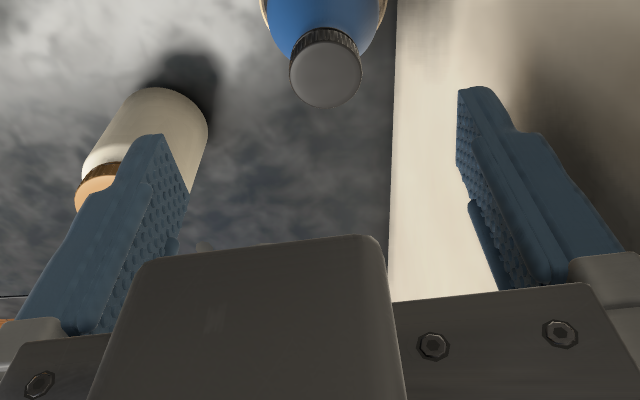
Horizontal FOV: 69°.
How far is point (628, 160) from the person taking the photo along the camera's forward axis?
101mm

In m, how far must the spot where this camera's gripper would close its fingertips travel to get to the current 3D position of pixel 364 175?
0.38

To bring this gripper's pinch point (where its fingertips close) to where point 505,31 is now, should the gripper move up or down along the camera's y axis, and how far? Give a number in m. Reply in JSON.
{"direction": "up", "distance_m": 0.042}

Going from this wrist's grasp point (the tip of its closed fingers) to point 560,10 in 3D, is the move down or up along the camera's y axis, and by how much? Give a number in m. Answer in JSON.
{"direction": "up", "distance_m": 0.034}

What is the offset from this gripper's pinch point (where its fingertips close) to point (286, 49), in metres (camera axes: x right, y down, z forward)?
(-0.016, -0.066, 0.103)

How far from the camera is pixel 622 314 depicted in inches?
3.05

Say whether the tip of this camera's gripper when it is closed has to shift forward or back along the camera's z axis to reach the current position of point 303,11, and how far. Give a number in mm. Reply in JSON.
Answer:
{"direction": "forward", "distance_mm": 81}

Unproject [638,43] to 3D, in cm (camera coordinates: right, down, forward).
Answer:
(6.5, -3.2, 9.5)

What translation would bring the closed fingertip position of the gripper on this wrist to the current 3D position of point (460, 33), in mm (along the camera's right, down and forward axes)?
(69, -62, 65)

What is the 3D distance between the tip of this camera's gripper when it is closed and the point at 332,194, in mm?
393

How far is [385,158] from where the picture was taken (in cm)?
51.7

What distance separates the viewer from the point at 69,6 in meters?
0.41

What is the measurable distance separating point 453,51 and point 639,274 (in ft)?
0.59

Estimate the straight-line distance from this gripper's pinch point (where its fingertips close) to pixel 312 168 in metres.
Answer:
0.37

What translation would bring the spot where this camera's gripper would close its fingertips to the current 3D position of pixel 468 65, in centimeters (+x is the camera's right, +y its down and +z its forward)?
(7.0, -4.4, 5.5)

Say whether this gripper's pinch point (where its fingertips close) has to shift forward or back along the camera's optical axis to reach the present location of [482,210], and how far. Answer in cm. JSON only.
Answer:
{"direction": "back", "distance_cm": 2.4}

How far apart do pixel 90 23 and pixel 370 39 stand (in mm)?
286

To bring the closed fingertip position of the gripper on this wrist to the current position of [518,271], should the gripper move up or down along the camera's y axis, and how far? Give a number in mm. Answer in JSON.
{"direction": "down", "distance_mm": 34}

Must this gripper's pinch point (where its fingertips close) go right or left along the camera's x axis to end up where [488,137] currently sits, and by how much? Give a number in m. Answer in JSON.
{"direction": "right", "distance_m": 0.046}
